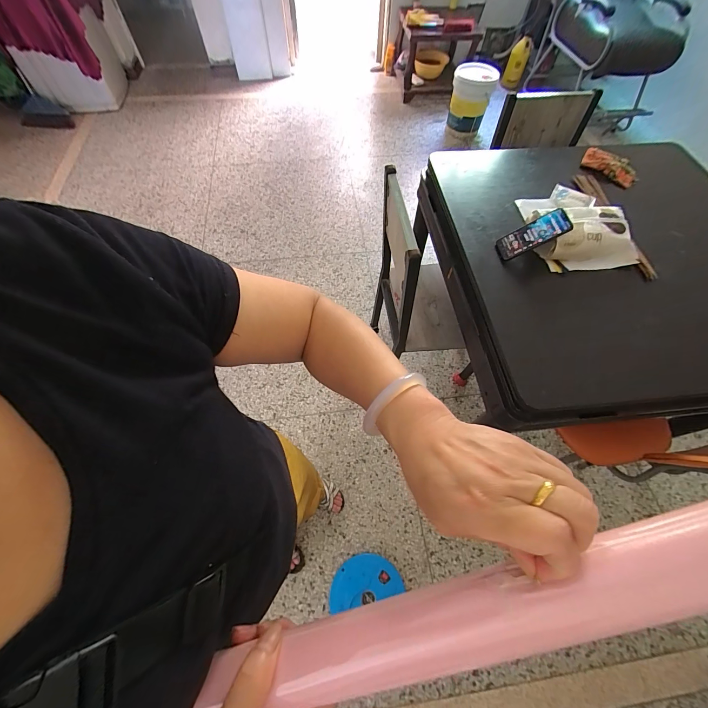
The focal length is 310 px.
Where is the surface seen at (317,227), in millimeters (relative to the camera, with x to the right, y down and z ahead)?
(-232, -801, 1977)

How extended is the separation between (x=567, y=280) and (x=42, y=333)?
0.985 metres

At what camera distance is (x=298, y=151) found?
7.744 feet

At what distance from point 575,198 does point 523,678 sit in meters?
1.500

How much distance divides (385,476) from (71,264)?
127.8 centimetres

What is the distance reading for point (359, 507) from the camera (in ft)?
4.039

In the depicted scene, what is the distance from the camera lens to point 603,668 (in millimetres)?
1008

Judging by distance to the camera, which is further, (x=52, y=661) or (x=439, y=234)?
(x=439, y=234)

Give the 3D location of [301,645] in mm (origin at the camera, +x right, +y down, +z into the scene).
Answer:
(-36, 203, 217)

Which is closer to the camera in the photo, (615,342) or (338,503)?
(615,342)

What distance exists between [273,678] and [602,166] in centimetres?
147.6

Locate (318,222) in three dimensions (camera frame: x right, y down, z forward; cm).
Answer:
(-23.2, -85.1, 201.5)

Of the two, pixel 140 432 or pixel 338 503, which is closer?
pixel 140 432

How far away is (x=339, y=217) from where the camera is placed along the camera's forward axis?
2059 millimetres

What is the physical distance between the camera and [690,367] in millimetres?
688

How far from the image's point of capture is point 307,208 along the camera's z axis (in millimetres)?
2050

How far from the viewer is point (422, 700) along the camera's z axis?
96.7 cm

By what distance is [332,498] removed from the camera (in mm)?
1191

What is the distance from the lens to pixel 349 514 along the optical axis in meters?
1.220

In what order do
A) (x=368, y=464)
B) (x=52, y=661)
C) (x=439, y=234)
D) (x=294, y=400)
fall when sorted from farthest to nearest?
(x=294, y=400) > (x=368, y=464) > (x=439, y=234) > (x=52, y=661)

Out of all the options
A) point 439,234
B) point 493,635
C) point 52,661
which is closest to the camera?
point 52,661

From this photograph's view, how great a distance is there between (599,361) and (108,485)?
92.5 cm

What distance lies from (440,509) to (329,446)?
1193 millimetres
